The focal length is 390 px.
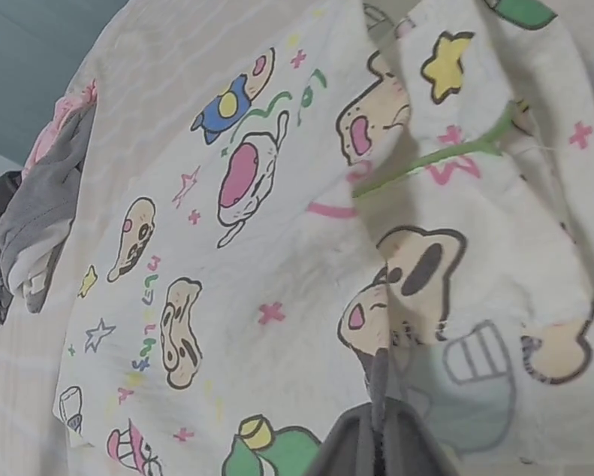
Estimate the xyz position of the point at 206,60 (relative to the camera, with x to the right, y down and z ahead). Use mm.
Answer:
(-93, -172, 363)

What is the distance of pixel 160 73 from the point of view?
460mm

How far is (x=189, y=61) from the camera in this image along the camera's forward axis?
0.398 meters

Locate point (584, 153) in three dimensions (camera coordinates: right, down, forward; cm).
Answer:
(8.2, -2.3, 9.1)

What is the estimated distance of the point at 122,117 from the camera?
0.501m

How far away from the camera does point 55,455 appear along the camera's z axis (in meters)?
0.317

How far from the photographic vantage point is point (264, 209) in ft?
0.516

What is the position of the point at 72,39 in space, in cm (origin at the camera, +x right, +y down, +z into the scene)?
(-107.9, -88.4, 158.9)

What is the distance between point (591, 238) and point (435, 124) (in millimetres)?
55

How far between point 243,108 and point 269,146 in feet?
0.110

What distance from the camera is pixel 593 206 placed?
89 millimetres

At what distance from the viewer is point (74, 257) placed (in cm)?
43.1

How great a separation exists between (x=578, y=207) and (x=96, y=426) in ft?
0.799

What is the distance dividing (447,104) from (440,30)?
0.96 inches

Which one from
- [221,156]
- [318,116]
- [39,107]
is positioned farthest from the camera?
[39,107]

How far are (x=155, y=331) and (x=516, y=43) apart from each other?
7.57 inches

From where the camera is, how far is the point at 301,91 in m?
0.152

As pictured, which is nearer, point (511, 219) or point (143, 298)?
point (511, 219)

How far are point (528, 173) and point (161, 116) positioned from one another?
0.375 m

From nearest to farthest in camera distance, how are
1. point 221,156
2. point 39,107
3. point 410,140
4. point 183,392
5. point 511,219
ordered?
1. point 511,219
2. point 410,140
3. point 183,392
4. point 221,156
5. point 39,107

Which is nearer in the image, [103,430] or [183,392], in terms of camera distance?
[183,392]

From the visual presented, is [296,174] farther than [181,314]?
No

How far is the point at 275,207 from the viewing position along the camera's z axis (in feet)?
0.499
